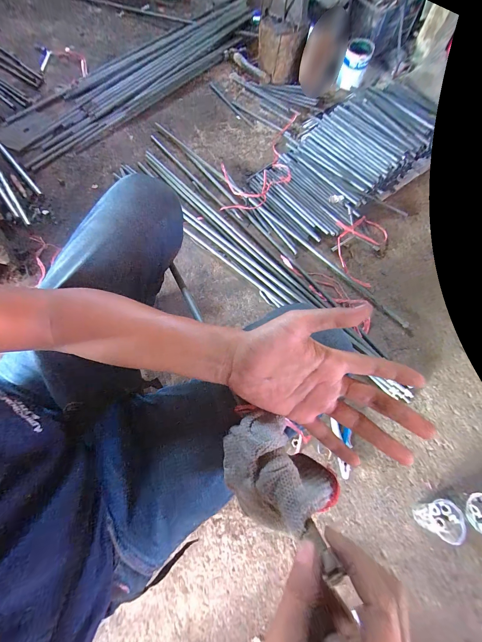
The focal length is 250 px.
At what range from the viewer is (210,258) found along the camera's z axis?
84.9 cm

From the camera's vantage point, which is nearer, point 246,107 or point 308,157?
point 308,157

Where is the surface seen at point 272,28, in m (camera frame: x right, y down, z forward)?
(0.116, -1.071, 0.931)

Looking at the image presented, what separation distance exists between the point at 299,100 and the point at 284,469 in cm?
133.0

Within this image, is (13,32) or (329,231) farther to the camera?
(13,32)

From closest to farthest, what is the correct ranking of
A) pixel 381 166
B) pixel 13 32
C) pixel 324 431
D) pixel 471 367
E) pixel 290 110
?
pixel 324 431 < pixel 471 367 < pixel 381 166 < pixel 290 110 < pixel 13 32

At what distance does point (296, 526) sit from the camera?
0.183 meters

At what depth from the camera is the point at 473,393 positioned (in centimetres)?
71.0

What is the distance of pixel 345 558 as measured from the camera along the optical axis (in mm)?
163

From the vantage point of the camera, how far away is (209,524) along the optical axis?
1.957 feet

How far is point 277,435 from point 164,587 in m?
0.623

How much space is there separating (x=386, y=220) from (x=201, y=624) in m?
1.210

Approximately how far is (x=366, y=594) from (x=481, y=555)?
761 mm

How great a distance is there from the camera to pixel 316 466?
0.248 metres

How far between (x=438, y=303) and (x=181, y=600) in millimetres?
1001

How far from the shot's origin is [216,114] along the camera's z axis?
3.614ft

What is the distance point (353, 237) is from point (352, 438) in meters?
0.613

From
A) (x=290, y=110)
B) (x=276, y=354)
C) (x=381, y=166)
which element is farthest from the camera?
(x=290, y=110)

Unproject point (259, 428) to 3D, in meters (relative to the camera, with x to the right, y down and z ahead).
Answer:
(0.017, 0.097, 0.231)

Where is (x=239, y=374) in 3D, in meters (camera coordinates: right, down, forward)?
(-0.002, 0.048, 0.229)

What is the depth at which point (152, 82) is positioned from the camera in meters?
1.064

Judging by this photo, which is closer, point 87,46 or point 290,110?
point 290,110

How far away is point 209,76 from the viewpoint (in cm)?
112.1
